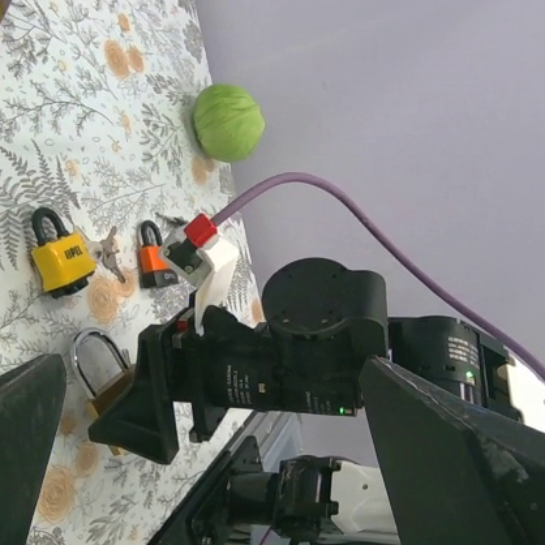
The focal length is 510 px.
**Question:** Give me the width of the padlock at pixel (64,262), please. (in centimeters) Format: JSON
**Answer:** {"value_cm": 4}

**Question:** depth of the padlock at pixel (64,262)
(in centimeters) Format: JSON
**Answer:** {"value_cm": 39}

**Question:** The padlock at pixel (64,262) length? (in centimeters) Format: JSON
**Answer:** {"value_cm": 7}

